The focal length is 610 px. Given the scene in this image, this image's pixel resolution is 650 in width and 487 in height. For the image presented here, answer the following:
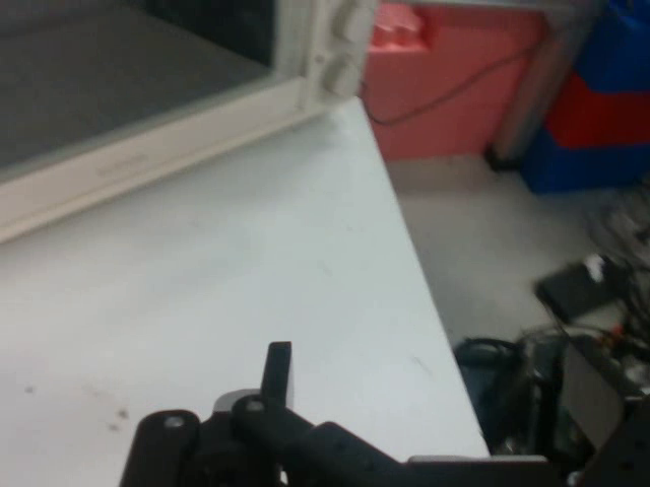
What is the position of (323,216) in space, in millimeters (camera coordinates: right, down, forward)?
(-2, -26, 605)

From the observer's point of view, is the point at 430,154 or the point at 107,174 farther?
the point at 430,154

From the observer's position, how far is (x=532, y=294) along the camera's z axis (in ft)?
4.348

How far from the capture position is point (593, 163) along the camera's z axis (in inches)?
57.84

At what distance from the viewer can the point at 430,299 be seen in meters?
0.565

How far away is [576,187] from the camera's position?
1.531m

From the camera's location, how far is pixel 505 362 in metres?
0.962

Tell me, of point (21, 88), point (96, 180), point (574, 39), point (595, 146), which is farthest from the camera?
point (595, 146)

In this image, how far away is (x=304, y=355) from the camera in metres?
0.511

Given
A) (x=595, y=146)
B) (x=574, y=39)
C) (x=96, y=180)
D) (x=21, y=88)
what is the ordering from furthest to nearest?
(x=595, y=146) > (x=574, y=39) > (x=21, y=88) > (x=96, y=180)

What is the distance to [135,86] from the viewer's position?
594mm

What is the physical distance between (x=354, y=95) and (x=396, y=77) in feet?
2.201

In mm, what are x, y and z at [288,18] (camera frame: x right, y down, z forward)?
(-32, -198, 544)

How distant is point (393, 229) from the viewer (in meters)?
0.609

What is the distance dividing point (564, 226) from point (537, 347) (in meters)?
0.709

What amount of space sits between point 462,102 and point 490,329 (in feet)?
1.702

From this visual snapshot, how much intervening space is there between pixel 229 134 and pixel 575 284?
0.975 meters

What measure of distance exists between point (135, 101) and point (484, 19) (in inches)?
34.63

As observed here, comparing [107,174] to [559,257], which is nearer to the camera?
[107,174]

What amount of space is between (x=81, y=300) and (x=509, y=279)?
1.027 m

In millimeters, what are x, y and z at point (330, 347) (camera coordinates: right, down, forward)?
(4, 89, 520)

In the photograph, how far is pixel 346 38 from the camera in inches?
23.13

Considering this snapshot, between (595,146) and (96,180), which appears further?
(595,146)
